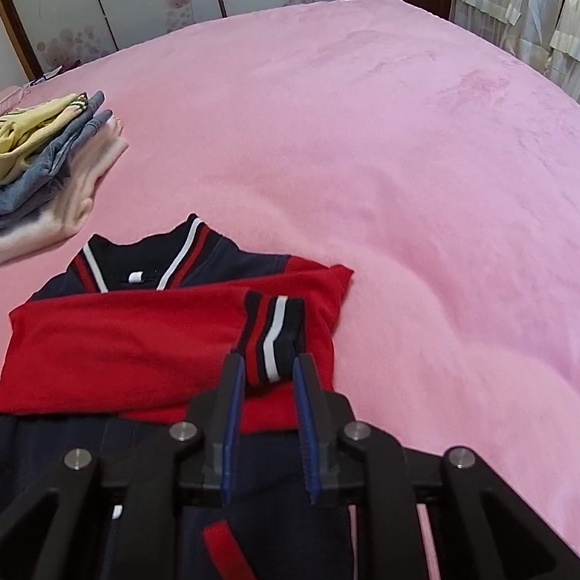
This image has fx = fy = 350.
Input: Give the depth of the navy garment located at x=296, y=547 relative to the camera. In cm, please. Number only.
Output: 14.7
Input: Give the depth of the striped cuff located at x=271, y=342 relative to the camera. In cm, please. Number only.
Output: 21.8
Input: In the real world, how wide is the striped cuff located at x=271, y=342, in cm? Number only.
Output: 4.5
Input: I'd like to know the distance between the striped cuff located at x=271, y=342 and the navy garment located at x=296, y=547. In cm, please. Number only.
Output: 12.9
